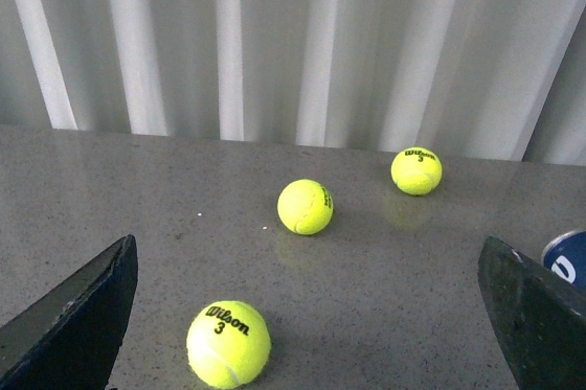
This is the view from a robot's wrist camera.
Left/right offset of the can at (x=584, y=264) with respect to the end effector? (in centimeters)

right by 24.5 cm

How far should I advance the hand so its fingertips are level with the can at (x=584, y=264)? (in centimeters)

16.9 cm

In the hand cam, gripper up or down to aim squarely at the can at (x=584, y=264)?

down

